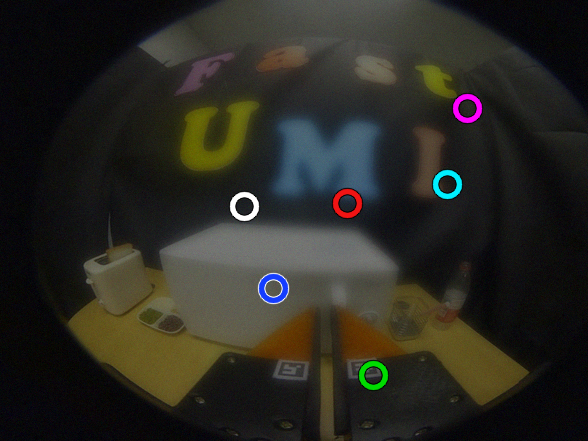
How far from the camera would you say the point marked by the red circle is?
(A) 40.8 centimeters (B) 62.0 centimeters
B
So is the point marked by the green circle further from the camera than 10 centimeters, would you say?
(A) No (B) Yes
A
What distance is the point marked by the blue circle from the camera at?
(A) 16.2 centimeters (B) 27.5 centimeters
B
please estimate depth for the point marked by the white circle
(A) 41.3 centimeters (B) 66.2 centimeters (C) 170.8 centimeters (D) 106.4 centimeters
B
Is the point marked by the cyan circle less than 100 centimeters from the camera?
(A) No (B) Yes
B
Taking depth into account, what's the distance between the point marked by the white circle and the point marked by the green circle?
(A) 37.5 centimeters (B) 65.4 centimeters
B
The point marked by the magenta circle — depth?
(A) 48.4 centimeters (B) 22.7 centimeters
A
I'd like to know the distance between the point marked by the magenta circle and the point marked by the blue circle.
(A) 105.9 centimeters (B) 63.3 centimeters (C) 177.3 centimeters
A
